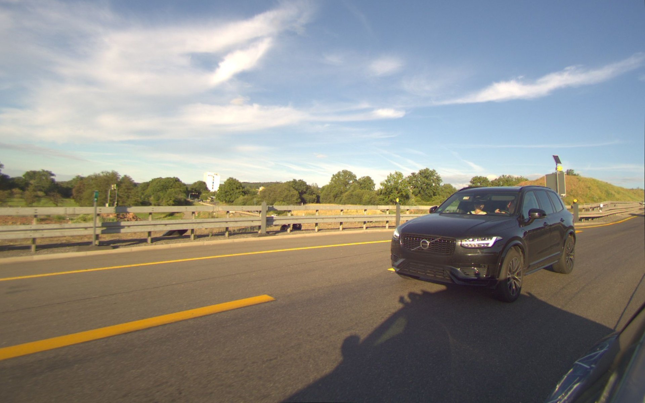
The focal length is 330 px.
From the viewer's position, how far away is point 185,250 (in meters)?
9.16

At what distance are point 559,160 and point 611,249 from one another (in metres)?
14.1

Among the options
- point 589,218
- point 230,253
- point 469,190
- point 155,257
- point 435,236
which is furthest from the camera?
point 589,218

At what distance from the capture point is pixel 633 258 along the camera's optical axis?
854 centimetres

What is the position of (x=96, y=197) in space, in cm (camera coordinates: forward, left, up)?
(856, 568, 0)

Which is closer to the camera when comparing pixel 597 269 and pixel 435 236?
pixel 435 236

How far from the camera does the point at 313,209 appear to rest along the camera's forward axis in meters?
14.1

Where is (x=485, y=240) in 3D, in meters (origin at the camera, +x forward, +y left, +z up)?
(4.85, -2.43, -0.60)

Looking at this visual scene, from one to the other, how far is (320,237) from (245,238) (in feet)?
9.38

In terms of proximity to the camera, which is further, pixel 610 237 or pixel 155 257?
pixel 610 237

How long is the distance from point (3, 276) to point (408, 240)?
288 inches

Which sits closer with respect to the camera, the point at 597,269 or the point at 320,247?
the point at 597,269

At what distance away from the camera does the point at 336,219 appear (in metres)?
14.4

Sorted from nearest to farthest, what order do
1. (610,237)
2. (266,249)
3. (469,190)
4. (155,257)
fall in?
(469,190) < (155,257) < (266,249) < (610,237)

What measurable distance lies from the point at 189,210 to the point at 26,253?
406 centimetres

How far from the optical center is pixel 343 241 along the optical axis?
446 inches

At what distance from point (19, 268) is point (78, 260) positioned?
1106mm

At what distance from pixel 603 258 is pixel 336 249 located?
675 cm

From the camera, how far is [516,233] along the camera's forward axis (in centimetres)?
484

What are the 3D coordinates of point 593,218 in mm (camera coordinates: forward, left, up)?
(23410, -19355, -1407)

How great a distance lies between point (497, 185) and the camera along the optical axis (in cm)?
672

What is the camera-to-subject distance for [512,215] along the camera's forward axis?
5607 millimetres

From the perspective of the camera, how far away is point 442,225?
5.28 metres
